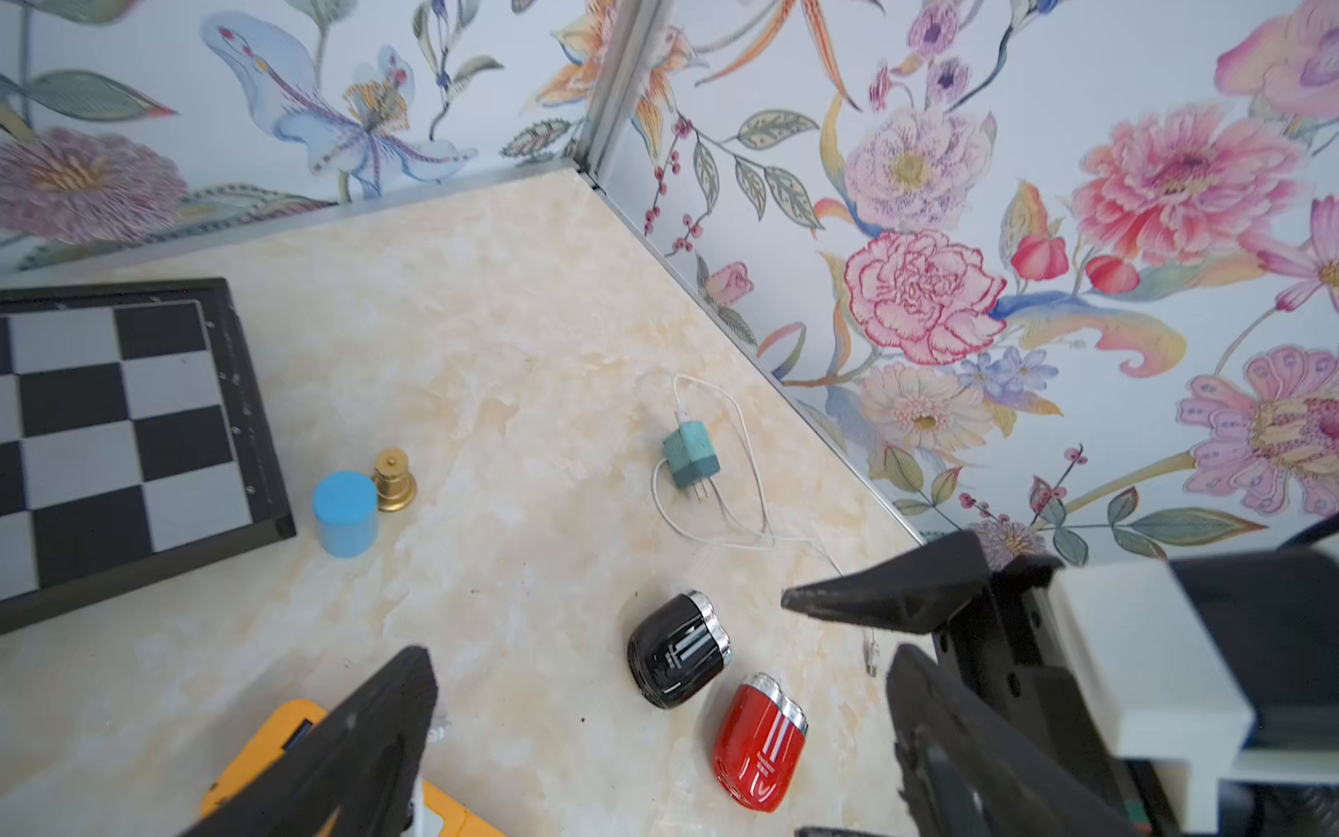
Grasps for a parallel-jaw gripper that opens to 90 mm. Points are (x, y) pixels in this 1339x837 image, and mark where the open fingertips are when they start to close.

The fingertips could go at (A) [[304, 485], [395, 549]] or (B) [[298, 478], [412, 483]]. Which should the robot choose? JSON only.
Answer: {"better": "A", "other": "slips"}

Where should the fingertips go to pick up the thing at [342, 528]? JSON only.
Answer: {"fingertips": [[295, 531], [397, 508]]}

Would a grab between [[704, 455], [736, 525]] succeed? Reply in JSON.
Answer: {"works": false, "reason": "slips"}

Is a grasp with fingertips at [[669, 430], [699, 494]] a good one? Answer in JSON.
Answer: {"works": true}

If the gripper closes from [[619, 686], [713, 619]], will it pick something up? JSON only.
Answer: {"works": true}

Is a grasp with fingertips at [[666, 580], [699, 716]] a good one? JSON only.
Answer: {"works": true}

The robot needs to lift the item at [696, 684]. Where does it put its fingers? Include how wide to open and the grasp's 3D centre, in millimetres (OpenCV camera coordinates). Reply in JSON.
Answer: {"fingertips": [[626, 614], [716, 691]], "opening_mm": 85, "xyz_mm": [6, 167, 342]}

